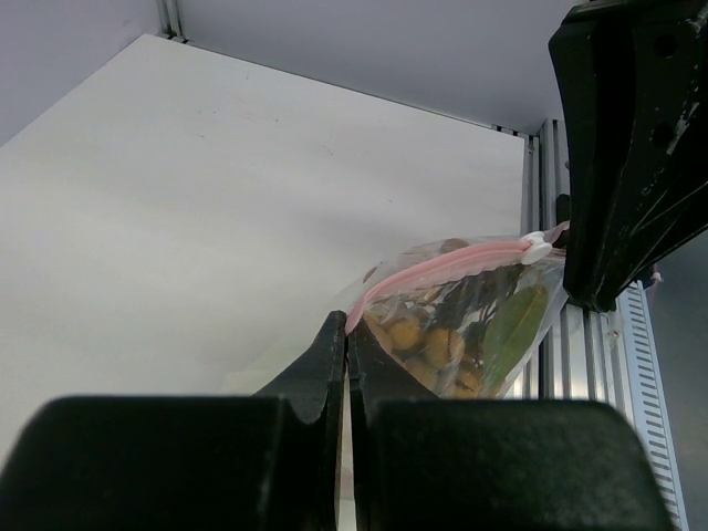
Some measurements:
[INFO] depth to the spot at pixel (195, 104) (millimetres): 672
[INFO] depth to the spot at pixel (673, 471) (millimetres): 430
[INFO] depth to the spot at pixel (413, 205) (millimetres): 608
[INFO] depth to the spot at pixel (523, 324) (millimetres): 230
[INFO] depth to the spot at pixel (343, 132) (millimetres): 684
